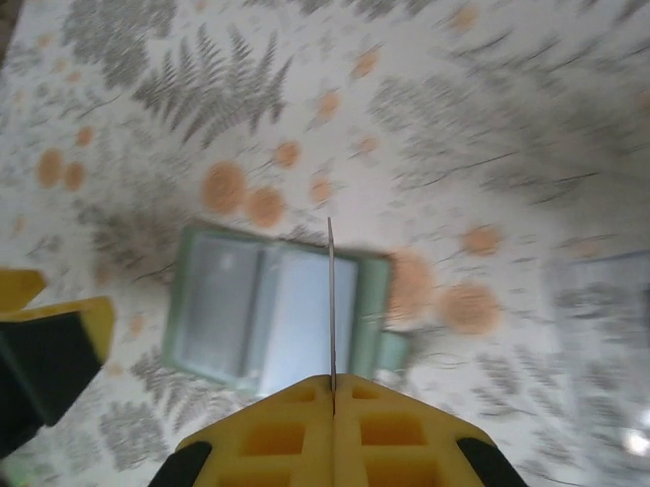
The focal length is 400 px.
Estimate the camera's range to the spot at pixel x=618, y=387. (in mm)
185 mm.
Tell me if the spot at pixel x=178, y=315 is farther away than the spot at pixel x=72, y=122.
No.
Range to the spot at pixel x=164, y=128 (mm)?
324 mm.
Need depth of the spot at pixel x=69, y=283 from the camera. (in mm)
353 mm.
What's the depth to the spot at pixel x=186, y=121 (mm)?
315 mm.
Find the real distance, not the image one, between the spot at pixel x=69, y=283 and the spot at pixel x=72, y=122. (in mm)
154 mm.
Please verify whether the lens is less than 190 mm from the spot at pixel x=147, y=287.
No.
